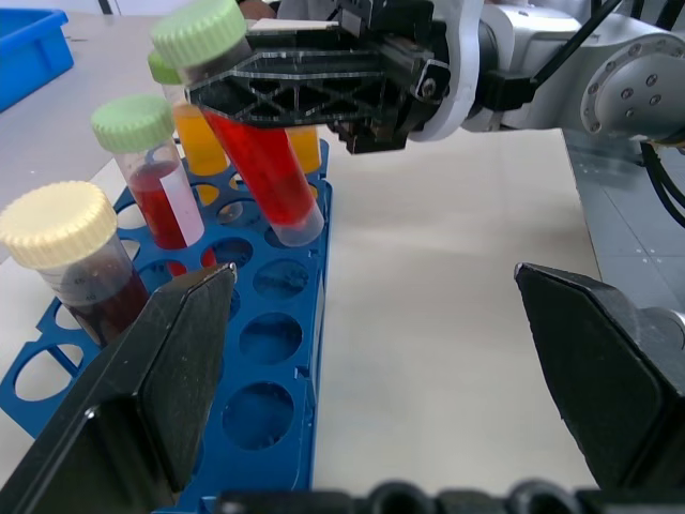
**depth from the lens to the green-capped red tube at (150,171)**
Close to 18.9 cm.

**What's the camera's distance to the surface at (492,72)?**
Depth: 18.5 cm.

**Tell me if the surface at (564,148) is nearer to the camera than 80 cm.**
yes

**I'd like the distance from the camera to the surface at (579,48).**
About 18.9 cm from the camera.

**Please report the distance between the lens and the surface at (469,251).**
27.8 cm.

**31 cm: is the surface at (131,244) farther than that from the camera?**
no

